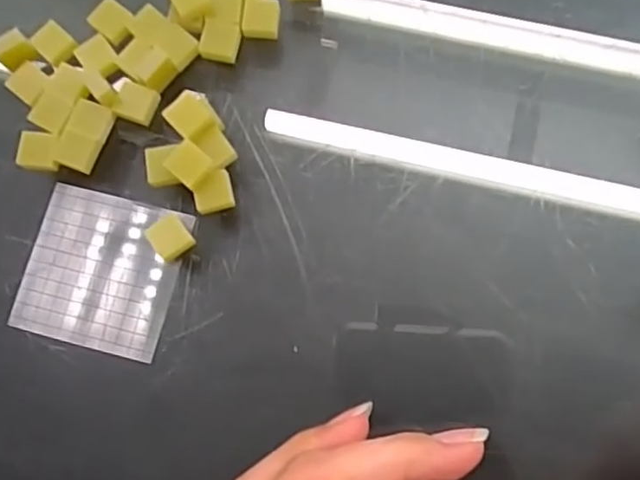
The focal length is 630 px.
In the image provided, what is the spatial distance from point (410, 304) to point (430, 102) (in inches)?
15.22

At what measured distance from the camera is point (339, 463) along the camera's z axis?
144 millimetres

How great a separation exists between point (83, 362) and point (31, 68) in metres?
0.295

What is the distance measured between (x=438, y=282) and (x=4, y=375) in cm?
42.9

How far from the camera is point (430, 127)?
3.084ft

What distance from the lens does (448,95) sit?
3.032ft

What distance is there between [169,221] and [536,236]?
53.9 cm

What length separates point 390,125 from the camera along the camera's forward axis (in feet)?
3.104

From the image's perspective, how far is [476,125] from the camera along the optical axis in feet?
3.027

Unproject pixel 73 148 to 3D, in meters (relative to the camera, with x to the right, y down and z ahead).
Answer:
(-0.071, -0.027, 0.185)

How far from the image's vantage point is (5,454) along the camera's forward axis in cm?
37.6

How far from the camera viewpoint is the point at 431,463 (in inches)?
5.90

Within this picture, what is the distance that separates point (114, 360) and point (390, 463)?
0.360 metres

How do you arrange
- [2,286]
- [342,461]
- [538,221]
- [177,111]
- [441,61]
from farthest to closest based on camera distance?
[441,61] > [538,221] > [2,286] > [177,111] > [342,461]

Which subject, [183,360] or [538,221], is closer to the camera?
[183,360]

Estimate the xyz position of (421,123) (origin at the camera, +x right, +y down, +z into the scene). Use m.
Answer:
(0.154, -0.175, 0.941)

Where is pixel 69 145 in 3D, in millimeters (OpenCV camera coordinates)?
(-73, -27, 186)

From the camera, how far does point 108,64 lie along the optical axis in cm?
18.9

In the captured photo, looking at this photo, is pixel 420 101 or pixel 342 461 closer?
pixel 342 461

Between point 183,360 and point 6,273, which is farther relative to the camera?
point 183,360

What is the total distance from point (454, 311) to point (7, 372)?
0.430 m

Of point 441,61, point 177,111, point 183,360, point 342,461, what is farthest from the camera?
point 441,61

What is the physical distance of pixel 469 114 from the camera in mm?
922
